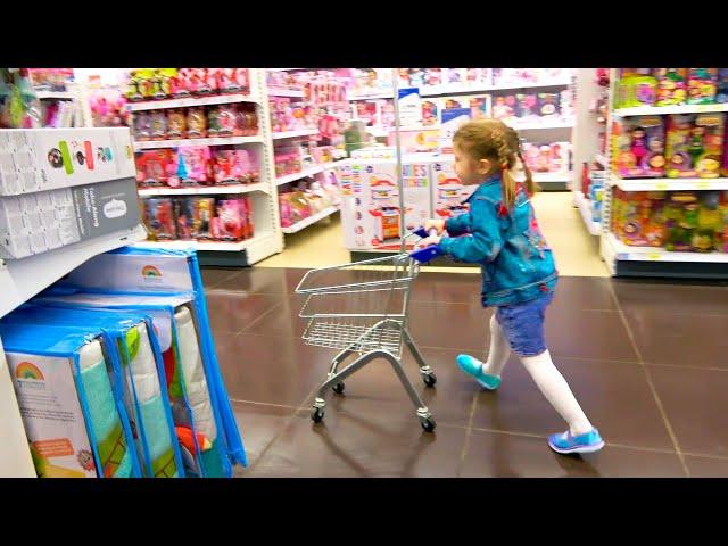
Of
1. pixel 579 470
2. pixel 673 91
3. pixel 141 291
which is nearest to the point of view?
pixel 141 291

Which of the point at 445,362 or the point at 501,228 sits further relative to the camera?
the point at 445,362

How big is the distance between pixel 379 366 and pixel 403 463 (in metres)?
0.87

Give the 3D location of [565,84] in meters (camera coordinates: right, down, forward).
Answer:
(2.88, -2.68, 7.98)

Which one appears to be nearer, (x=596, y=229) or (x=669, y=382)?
(x=669, y=382)

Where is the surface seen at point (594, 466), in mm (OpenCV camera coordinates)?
(838, 706, 2041)

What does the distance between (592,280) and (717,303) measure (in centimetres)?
82

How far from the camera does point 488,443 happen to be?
2219mm

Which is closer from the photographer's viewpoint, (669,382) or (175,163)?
(669,382)

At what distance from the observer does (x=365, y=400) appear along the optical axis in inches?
103

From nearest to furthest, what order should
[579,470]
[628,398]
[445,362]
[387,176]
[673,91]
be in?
[579,470]
[628,398]
[445,362]
[673,91]
[387,176]

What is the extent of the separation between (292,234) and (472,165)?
4487 millimetres

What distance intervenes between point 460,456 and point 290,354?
1305 millimetres

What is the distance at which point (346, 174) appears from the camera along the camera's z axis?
4.71 meters

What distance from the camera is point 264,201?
17.8ft

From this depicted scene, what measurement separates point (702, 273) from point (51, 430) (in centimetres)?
409

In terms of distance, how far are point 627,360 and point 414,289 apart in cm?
170

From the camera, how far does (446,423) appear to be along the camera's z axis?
2.38 m

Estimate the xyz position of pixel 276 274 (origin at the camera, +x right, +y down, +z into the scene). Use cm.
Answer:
(-74, 1, 479)

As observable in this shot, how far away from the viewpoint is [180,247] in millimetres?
1704

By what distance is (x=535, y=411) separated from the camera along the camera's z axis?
96.3 inches

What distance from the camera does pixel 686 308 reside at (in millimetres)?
3475

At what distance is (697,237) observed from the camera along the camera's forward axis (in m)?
3.94
